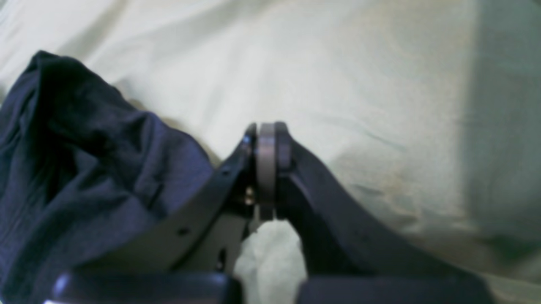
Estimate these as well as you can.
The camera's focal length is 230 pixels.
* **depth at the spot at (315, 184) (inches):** 3.0
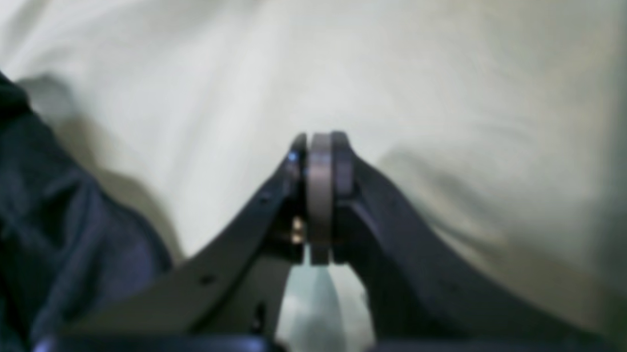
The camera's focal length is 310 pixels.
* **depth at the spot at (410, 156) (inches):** 5.8
